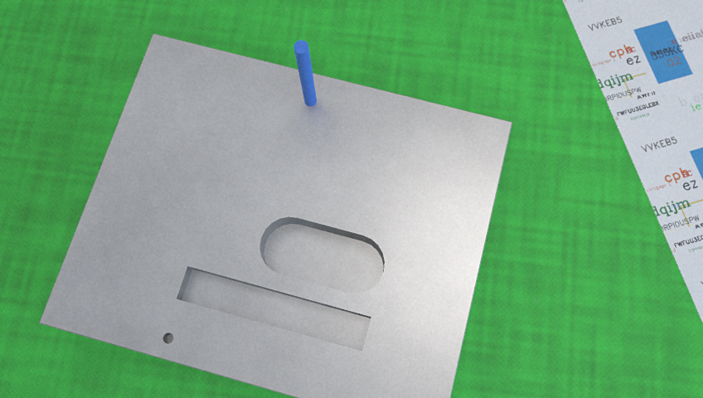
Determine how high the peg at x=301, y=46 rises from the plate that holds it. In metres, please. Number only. 0.060
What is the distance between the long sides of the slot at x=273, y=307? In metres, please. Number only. 0.017
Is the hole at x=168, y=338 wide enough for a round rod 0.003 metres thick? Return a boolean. true
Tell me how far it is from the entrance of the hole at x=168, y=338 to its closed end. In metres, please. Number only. 0.007
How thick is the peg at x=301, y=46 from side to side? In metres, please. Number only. 0.007
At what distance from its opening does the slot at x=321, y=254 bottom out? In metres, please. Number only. 0.015
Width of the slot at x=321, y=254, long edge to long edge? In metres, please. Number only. 0.030
